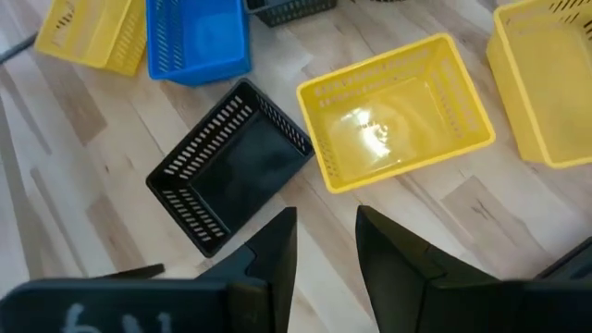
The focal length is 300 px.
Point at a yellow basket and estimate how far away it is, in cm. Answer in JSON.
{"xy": [395, 116], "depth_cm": 33.2}
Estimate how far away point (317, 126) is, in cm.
32.0
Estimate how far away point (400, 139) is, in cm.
32.7
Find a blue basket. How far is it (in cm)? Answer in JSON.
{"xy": [198, 28], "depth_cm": 39.7}
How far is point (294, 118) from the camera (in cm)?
35.4
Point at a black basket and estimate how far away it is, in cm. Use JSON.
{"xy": [245, 149], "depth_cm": 35.8}
